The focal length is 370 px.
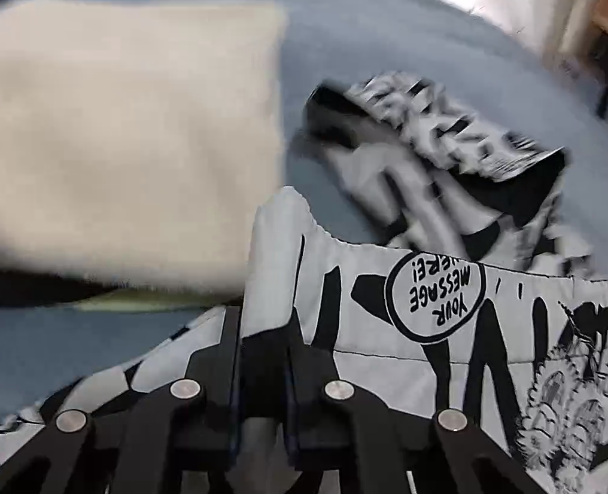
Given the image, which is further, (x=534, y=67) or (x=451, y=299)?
(x=534, y=67)

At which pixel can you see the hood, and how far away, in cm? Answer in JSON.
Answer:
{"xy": [434, 143], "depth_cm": 34.2}

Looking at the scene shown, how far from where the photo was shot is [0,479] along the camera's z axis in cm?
3.9

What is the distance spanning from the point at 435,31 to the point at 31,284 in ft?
2.748

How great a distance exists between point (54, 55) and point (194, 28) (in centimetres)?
12.4

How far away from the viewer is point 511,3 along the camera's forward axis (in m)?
0.902

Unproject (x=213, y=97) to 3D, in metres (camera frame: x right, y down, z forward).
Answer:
(-0.059, -0.099, 0.225)

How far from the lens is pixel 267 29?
0.917 ft

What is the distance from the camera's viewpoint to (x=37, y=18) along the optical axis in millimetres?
218

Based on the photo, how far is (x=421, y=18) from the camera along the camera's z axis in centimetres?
70.6

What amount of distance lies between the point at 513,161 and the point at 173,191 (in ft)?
1.212

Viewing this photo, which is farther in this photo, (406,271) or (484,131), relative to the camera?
(484,131)

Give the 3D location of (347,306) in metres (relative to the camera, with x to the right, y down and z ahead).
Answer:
(0.019, 0.026, 0.159)

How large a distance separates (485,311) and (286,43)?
0.445m

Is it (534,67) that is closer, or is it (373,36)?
(373,36)

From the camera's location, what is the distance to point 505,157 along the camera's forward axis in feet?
1.225

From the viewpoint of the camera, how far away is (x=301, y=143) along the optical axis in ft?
1.093

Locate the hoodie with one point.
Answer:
(464, 359)

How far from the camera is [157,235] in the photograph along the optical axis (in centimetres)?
17.5
